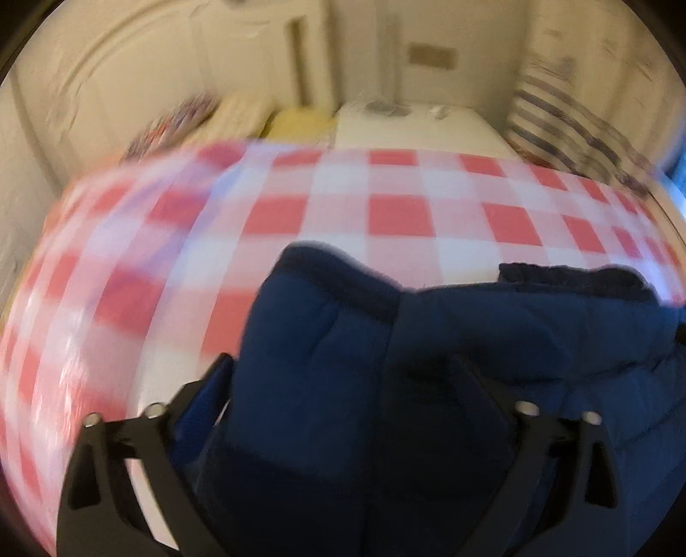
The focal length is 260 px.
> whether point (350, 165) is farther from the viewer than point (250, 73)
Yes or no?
No
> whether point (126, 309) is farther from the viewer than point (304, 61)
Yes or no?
No
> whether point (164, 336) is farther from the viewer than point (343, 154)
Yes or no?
No
